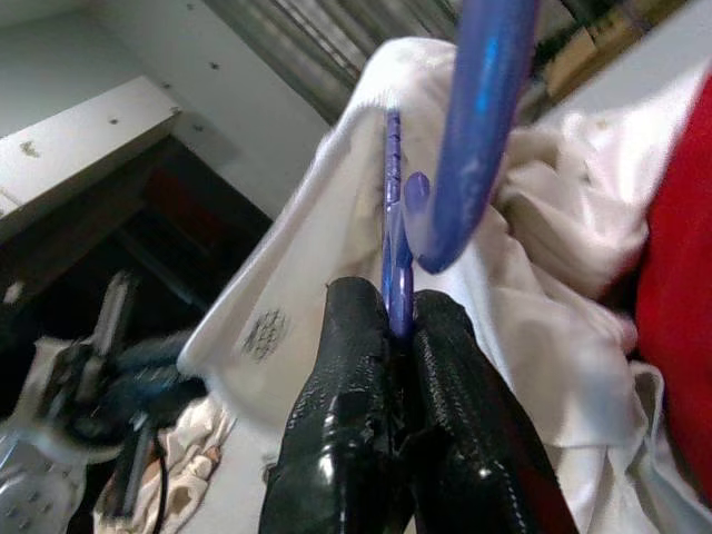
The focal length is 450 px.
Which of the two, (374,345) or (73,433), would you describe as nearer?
(374,345)

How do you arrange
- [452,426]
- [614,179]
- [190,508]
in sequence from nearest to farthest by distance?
[452,426], [614,179], [190,508]

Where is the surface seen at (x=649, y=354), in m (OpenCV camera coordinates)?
(0.139, 0.043, 0.214)

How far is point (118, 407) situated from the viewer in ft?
0.734

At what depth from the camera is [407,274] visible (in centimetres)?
8.7

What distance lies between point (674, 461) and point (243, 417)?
18.9cm

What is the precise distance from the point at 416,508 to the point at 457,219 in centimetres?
4.0

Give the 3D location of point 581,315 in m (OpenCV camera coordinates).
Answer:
(0.108, 0.025, 0.217)

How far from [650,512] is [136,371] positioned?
0.777 ft

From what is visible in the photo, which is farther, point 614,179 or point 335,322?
point 614,179

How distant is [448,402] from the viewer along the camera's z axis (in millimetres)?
63

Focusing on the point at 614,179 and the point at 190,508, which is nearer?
the point at 614,179

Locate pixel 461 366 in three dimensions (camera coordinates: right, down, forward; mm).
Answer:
(15, 15, 67)

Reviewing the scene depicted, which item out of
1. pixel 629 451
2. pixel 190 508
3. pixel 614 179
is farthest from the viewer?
pixel 190 508

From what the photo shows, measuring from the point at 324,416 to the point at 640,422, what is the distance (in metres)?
0.202

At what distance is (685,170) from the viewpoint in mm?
207

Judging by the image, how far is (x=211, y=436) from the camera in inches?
31.16

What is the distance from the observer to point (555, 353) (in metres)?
0.212

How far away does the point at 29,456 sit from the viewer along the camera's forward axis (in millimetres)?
272

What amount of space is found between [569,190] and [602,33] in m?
1.217

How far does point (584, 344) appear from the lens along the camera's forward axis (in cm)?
20.9

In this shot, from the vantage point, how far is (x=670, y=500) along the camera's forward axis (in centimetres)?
18.6
